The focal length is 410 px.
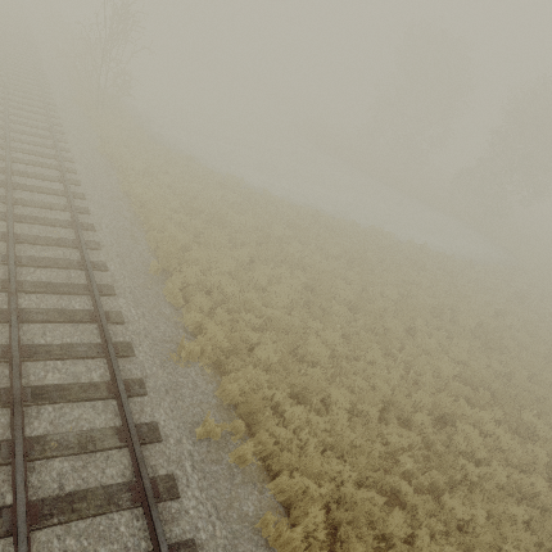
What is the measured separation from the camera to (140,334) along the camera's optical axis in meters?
8.24

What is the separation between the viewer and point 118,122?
863 inches

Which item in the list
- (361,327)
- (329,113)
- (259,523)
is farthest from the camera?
(329,113)

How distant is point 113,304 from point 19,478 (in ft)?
14.6

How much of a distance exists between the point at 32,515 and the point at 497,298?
68.1ft

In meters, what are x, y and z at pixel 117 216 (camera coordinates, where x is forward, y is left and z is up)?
(12.71, 4.93, 1.80)

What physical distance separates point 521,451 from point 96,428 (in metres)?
10.1

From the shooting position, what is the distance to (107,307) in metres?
8.55

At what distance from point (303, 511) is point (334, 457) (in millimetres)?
1670

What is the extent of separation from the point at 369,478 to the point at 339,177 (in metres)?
29.0

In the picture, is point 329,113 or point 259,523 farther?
point 329,113

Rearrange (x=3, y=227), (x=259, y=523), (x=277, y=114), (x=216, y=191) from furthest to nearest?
(x=277, y=114)
(x=216, y=191)
(x=3, y=227)
(x=259, y=523)

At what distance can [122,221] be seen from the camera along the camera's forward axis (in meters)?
12.5

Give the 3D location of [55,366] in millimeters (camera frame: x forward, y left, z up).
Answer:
(6677, 3800, -1562)

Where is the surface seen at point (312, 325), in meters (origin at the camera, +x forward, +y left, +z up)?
(11.89, -1.03, -1.47)

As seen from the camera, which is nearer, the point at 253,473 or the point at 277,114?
the point at 253,473

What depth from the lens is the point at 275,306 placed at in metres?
11.9

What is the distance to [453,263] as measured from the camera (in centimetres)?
2218

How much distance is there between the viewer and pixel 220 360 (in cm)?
924

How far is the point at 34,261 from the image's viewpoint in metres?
8.87

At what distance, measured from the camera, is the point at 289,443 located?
25.6ft

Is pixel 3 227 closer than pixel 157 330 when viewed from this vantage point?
No
